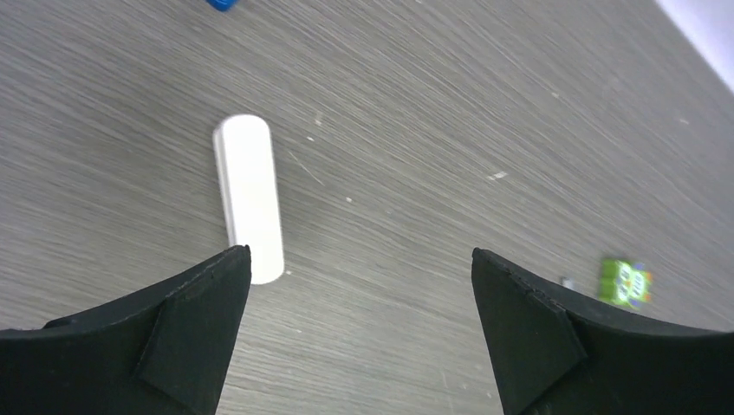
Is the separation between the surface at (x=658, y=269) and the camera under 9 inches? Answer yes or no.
no
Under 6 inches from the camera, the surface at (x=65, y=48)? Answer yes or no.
no
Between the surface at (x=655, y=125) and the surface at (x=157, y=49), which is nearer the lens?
the surface at (x=157, y=49)
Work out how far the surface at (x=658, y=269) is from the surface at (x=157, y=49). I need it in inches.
about 23.7 inches
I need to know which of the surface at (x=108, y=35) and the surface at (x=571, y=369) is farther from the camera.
the surface at (x=108, y=35)
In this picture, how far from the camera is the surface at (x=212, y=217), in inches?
about 10.1 inches
